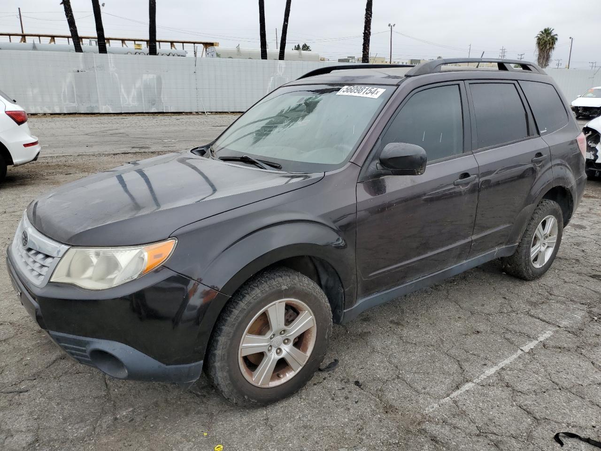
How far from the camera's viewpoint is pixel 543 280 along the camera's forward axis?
4.34 meters

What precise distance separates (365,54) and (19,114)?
21760 millimetres

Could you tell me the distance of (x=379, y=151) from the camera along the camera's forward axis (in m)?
2.89

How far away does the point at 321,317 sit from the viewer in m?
2.69

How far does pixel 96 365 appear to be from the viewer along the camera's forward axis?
2240 millimetres

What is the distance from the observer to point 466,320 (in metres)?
3.61

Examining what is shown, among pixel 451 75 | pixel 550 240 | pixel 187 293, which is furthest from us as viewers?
pixel 550 240

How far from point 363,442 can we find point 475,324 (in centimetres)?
159

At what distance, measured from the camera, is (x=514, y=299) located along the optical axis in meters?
3.95

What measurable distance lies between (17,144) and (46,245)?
5.88 meters

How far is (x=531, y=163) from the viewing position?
3771mm

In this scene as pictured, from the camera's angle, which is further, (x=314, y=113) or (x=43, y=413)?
(x=314, y=113)

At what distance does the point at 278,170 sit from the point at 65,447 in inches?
71.6

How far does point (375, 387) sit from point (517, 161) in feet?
6.84

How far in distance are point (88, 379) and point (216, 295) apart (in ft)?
3.91

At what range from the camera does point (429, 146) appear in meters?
3.20

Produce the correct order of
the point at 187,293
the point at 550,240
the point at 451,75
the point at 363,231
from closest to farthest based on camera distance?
the point at 187,293, the point at 363,231, the point at 451,75, the point at 550,240

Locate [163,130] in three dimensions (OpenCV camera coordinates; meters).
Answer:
(-4.53, -3.13, 15.77)

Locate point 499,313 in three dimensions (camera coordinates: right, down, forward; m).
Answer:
(1.55, 0.69, 3.71)

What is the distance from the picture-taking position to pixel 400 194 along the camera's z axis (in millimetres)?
2926

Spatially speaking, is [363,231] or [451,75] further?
[451,75]

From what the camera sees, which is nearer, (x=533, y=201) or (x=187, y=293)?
(x=187, y=293)

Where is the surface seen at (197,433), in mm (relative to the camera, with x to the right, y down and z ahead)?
(-519, 1048, 2398)
